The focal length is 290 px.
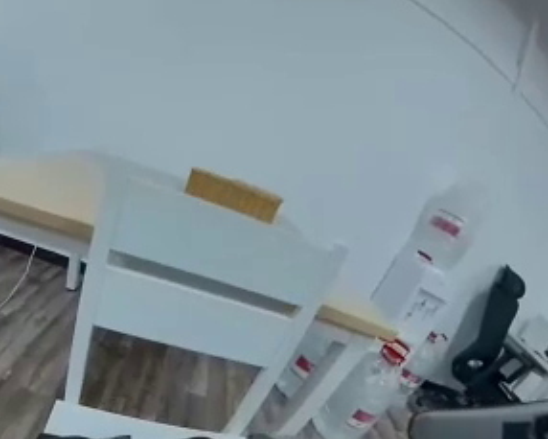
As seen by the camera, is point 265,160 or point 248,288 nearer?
point 248,288

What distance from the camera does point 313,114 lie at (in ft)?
5.197

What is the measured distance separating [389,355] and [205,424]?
0.821 meters

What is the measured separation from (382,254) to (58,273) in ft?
6.570

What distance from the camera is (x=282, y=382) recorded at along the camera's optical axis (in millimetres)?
1362

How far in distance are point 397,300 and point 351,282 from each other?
0.298 metres

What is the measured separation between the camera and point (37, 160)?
713 mm

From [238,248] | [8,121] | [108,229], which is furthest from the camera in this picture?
[8,121]

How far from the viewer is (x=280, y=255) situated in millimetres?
438

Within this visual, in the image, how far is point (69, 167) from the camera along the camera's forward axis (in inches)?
29.47

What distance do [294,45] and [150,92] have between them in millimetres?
768

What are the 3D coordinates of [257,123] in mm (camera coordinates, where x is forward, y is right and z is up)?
(1546, -71, 499)

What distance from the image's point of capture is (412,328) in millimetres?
1649

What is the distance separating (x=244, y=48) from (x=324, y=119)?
54.0 centimetres

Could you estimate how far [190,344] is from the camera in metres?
0.425

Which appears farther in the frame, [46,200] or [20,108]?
[20,108]

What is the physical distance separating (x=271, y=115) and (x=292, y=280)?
126.6cm

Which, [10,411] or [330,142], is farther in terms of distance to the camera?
[330,142]

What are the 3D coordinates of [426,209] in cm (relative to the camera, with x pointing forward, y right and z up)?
(177.9, 91.5, 8.4)

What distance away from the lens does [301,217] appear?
1689 mm

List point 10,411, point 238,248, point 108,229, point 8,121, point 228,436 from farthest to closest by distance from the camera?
1. point 8,121
2. point 10,411
3. point 228,436
4. point 238,248
5. point 108,229

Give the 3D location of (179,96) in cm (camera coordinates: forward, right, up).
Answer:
(144.9, -45.4, 65.2)

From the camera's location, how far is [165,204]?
14.54 inches
